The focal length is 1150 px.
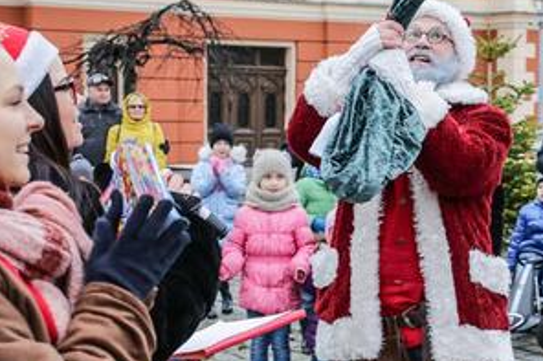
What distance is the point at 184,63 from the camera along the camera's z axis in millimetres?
27295

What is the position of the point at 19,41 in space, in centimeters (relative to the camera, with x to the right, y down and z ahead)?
(-55, -31, 265)

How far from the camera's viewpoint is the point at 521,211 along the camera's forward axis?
29.1 feet

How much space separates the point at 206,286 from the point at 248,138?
84.1 ft

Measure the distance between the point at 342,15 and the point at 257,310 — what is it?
22532 mm

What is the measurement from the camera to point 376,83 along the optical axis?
337cm

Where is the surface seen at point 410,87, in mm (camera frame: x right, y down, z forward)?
(412, -279, 3414)

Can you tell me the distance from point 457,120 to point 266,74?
25.1m

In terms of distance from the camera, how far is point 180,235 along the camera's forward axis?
2306 mm

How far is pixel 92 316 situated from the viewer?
7.08 ft

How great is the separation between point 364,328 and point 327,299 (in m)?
0.23

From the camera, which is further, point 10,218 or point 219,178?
point 219,178

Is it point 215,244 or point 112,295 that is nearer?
point 112,295

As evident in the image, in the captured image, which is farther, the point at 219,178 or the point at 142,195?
the point at 219,178

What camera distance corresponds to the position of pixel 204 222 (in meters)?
2.83

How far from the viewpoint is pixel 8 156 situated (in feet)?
7.12

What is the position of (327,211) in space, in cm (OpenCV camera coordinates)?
(41, 23, 840)

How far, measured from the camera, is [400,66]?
3413 millimetres

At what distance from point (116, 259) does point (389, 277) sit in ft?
5.51

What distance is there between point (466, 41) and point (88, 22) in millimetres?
22974

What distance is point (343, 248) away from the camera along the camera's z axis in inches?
153

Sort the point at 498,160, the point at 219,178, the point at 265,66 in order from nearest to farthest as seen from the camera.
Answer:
the point at 498,160 < the point at 219,178 < the point at 265,66

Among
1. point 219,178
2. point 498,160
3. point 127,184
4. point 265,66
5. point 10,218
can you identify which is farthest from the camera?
point 265,66
